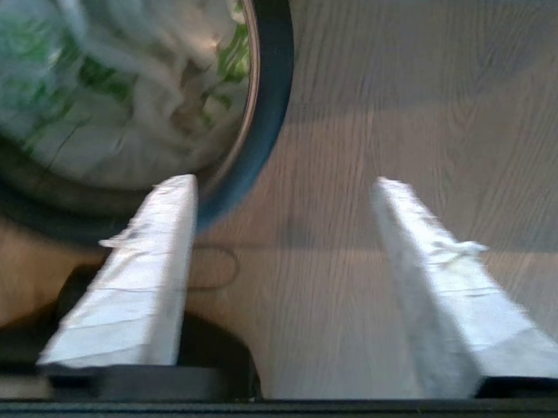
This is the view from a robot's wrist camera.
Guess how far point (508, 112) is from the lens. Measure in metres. I'd estimate 0.535 m.
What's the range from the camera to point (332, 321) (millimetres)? 673 mm.
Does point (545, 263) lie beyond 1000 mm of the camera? no
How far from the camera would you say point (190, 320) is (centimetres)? Point (190, 320) sits about 64.8 cm away.
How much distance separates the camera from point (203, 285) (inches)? Maybe 24.7 in.
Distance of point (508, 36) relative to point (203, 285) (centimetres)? I get 56.6 cm.
